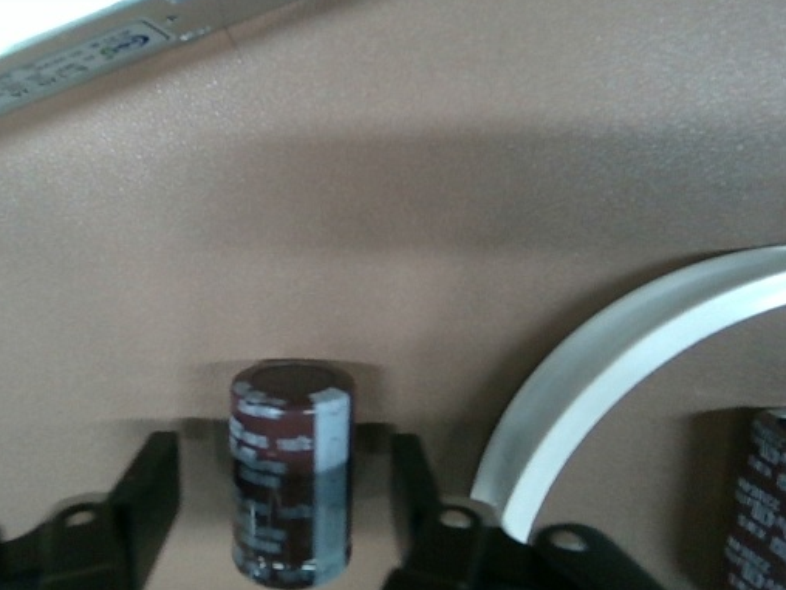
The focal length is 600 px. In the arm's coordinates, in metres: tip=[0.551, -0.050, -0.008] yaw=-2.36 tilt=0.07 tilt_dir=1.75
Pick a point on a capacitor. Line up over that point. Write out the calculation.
Capacitor: at (293, 491)
Going straight down, the gripper lands at: (282, 484)
Gap right in the image: about 0.006 m
Gap up in the image: about 0.017 m
Image right, in the arm's axes = (cos(yaw), sin(yaw)) = (cos(-2.36), sin(-2.36)) = (-0.710, -0.704)
Image up, in the arm's axes = (-sin(yaw), cos(yaw)) = (0.704, -0.710)
Move = gap right * image right + gap up * image up = 0.006 * (-0.710, -0.704) + 0.017 * (0.704, -0.710) = (0.008, -0.016) m
Target = tip + move = (0.551, -0.050) + (0.008, -0.016) = (0.559, -0.066) m
Distance to move = sqrt(0.008^2 + (-0.016)^2) = 0.018 m
Lined up to begin with (within 0.02 m)? 0.018 < 0.02, so yes
